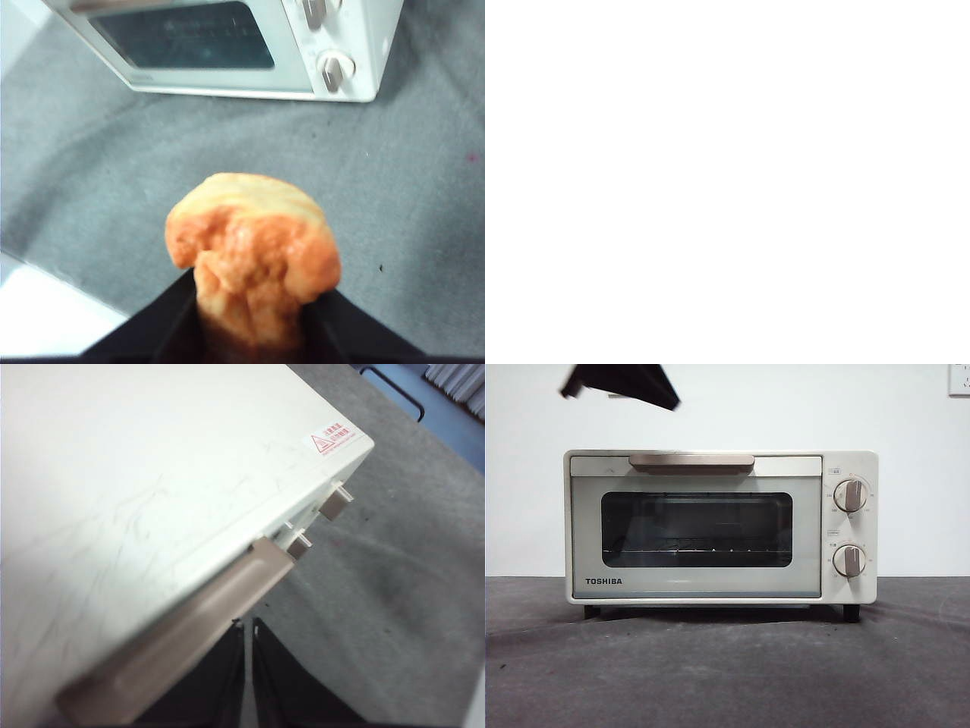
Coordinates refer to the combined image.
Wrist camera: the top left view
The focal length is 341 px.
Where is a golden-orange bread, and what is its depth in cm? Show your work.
Pixel: (250, 251)
Endpoints: (195, 288), (335, 243)
Size in the image = sqrt((335 - 195)**2 + (288 - 243)**2) = 147 px
Real size ~ 3.7 cm
Distance = focal length * real size / size in the image = 341 * 3.7 / 147 = 8.6 cm
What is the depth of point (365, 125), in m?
0.374
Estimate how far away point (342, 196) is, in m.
0.347
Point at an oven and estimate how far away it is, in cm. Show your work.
Pixel: (228, 76)
Endpoints: (94, 51), (389, 51)
Size in the image = 389 - 94 = 295 px
Real size ~ 37.3 cm
Distance = focal length * real size / size in the image = 341 * 37.3 / 295 = 43.1 cm
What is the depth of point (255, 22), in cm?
31.5
